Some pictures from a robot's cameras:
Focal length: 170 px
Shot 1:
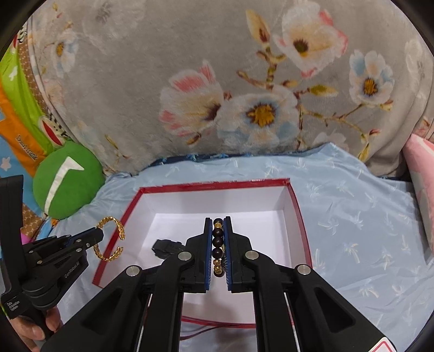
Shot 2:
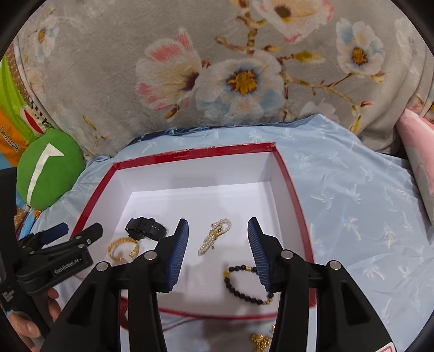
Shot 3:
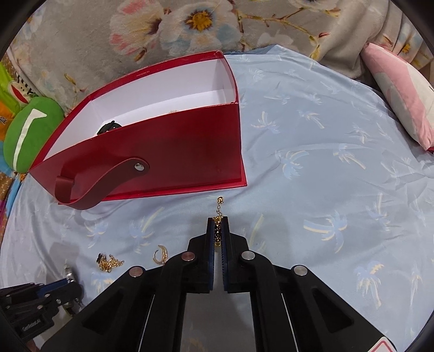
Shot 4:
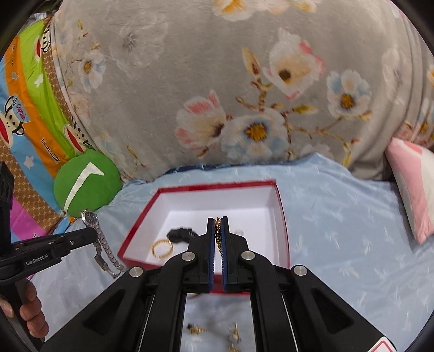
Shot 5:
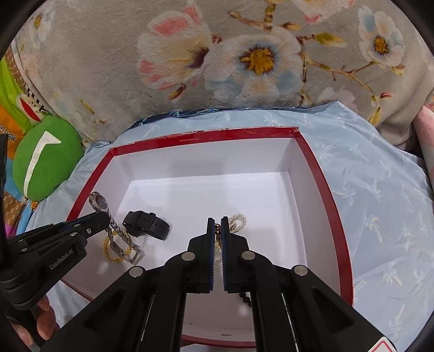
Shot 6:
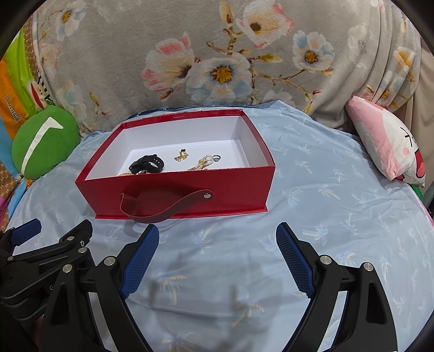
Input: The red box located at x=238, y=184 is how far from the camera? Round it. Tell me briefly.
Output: Depth: 0.24 m.
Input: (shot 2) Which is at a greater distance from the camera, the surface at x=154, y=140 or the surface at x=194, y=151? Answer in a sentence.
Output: I'd go with the surface at x=154, y=140.
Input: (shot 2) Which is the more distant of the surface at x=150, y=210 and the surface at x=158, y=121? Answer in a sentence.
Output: The surface at x=158, y=121, it's more distant.
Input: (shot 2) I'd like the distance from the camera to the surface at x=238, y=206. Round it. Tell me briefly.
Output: 0.30 m.
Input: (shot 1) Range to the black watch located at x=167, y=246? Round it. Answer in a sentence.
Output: I'd estimate 0.30 m.
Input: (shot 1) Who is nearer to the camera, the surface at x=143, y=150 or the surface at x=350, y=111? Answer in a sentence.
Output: It's the surface at x=350, y=111.
